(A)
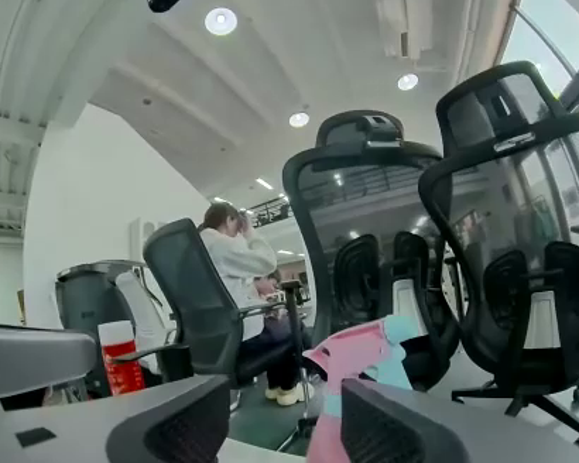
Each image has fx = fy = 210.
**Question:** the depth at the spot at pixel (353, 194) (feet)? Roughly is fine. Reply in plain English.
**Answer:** Roughly 2 feet.

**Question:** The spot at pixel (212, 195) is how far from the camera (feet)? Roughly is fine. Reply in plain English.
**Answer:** I'd estimate 22 feet.

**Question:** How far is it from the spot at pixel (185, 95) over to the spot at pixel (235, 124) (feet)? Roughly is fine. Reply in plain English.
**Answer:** It comes to 5 feet.

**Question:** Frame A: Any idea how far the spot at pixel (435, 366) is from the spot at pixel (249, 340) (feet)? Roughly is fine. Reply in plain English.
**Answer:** Around 2 feet, point to point.

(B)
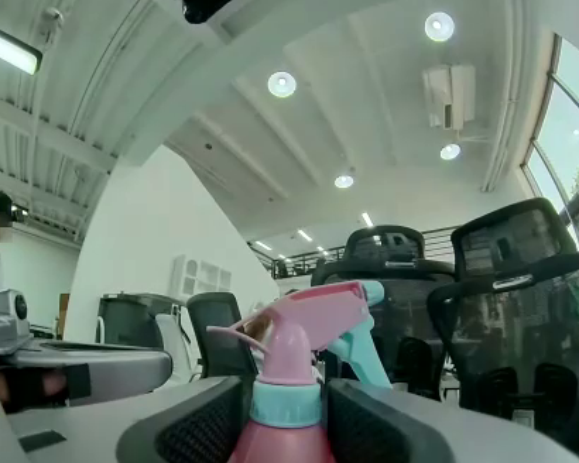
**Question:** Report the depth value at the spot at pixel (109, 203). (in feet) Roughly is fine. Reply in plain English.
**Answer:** I'd estimate 6 feet.

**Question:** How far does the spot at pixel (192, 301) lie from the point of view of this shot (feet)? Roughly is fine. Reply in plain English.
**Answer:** Looks like 3 feet.

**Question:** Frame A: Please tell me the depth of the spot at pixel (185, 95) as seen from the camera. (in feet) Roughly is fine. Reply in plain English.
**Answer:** Somewhere near 15 feet.

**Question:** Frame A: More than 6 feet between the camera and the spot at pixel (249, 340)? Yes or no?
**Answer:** no

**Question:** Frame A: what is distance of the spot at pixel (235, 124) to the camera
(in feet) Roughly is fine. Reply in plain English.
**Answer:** Roughly 18 feet from the viewpoint.

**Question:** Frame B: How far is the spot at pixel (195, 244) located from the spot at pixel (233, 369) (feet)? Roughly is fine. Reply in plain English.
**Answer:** ~9 feet

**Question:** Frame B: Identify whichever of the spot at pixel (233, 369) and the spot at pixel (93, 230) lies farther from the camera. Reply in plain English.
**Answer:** I'd go with the spot at pixel (93, 230).

